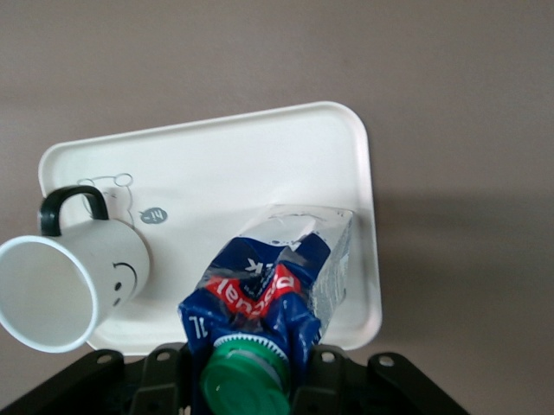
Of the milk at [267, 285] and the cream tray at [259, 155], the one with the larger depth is the cream tray.
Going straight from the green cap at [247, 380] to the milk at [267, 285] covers 0.037 metres.
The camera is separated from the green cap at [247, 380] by 0.105 metres.
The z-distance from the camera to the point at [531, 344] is 0.288 metres.
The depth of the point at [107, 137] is 0.308 metres.
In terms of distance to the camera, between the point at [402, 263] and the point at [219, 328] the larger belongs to the point at [402, 263].
